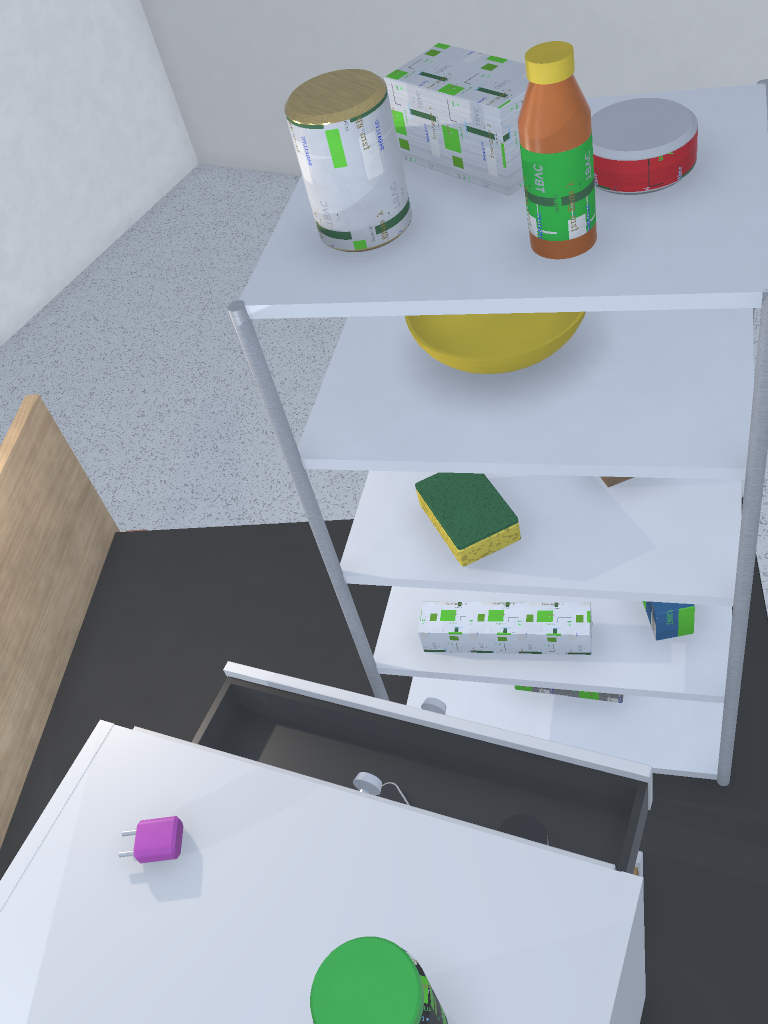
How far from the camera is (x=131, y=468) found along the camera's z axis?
299.2 centimetres

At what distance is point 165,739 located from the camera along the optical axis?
95.0 cm

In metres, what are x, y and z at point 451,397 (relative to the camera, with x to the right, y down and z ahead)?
(0.059, -0.100, 0.878)

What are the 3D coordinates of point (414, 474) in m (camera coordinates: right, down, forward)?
(0.032, -0.039, 1.055)

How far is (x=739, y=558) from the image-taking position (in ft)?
2.725

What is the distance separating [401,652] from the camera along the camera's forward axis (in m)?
1.105

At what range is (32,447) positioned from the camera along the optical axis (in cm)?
136.1

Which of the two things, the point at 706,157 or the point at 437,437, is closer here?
the point at 706,157

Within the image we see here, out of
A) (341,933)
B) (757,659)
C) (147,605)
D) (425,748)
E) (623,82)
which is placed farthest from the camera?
(623,82)

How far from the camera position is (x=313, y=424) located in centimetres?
89.0

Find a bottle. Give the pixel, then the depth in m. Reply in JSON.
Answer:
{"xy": [557, 155], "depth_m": 0.649}

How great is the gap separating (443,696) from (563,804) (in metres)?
0.261

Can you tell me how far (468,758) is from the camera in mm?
1047

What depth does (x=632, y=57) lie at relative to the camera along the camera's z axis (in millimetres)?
2978

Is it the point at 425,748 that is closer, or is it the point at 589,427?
the point at 589,427

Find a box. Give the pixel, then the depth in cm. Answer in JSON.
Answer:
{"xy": [461, 115], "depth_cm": 75.7}

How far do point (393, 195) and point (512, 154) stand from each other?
97mm

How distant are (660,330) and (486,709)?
1.764 ft

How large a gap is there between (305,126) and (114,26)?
11.334 feet
